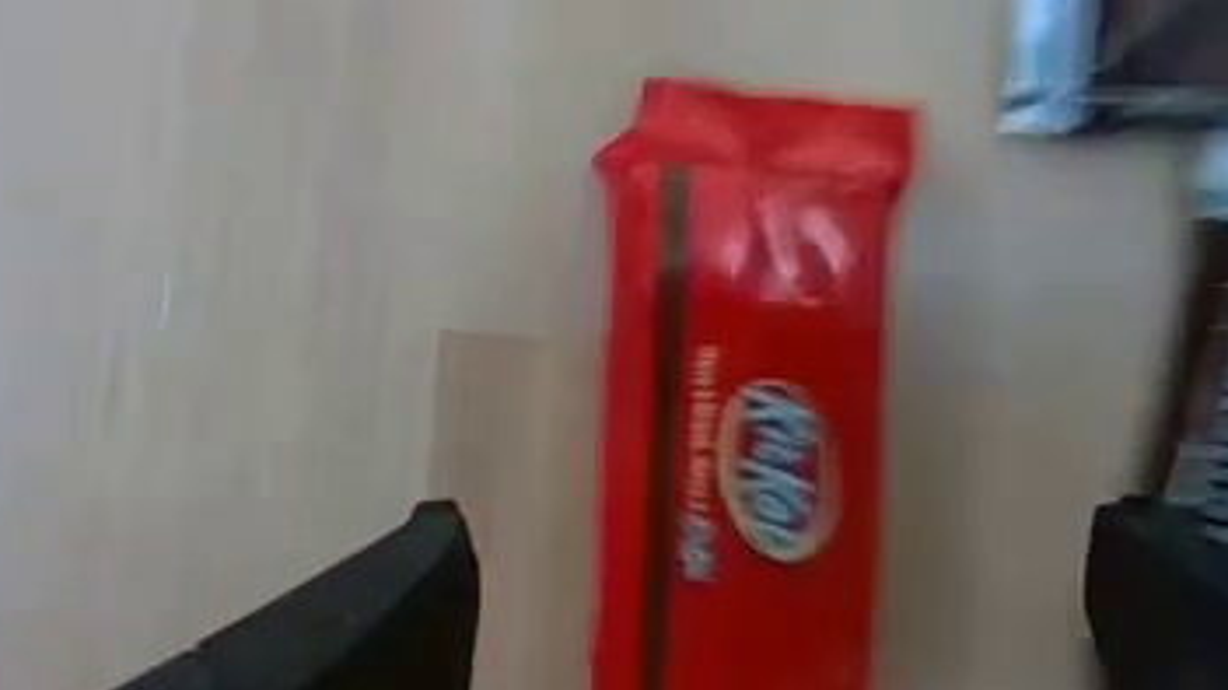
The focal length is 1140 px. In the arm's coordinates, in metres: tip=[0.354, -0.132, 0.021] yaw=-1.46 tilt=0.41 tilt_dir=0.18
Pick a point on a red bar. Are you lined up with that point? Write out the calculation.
Red bar: pixel (739, 520)
Spot straight below the gripper: (780, 531)
Gap right in the picture ≈ -0.005 m
Gap up in the picture ≈ 0.002 m
Picture right, in the arm's axes = (cos(yaw), sin(yaw)) = (cos(-1.46), sin(-1.46)) = (0.111, -0.994)
Picture up, in the arm's axes = (-sin(yaw), cos(yaw)) = (0.994, 0.111)
Move = gap right × picture right + gap up × picture up = -0.005 × (0.111, -0.994) + 0.002 × (0.994, 0.111) = (0.001, 0.005) m
Target = tip + move = (0.354, -0.132) + (0.001, 0.005) = (0.355, -0.127) m
Length of the move = √(0.001² + 0.005²) = 0.005 m
Lined up (within 0.02 m)? 0.005 < 0.02, so yes
